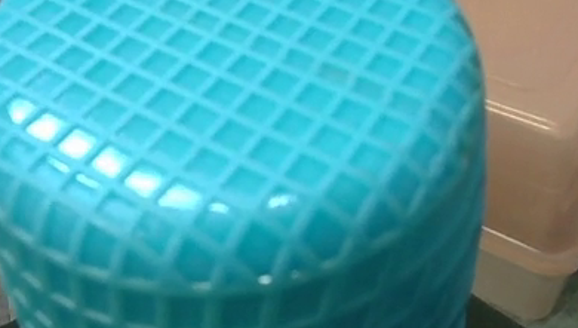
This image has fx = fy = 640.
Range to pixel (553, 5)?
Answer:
Roughly 13.8in
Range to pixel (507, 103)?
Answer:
Roughly 12.7in
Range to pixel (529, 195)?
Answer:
Roughly 13.6in
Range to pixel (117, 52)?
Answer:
Roughly 2.5in
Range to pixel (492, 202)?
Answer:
Roughly 14.4in
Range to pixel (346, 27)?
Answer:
Roughly 2.5in
